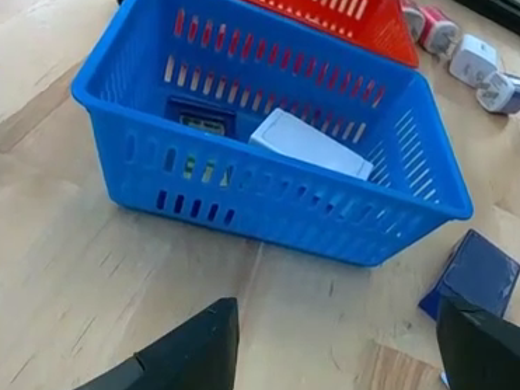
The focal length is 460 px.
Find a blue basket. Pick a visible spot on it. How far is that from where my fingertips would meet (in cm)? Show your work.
Where the fingertips would meet: pixel (341, 315), depth ≈ 11.0 cm
Blue basket: pixel (201, 61), depth ≈ 23.7 cm
Forward = object depth − fingertip depth = 23.7 − 11.0 = 12.7 cm
Right of the fingertips ≈ -6.2 cm
Down from the fingertips ≈ -11.1 cm
Distance = √(forward² + right² + down²) = √(12.7² + (-6.2)² + (-11.1)²) = 18.0 cm
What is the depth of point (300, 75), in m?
0.244
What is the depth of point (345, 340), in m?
0.190
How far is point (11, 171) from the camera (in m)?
0.180
